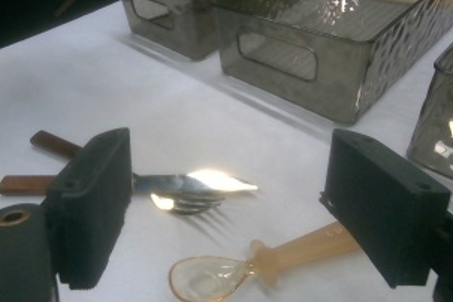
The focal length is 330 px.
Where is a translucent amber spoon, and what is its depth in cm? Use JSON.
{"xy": [205, 277], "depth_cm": 19.1}
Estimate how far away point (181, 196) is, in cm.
23.5
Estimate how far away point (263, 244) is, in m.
0.196
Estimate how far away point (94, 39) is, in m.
0.470
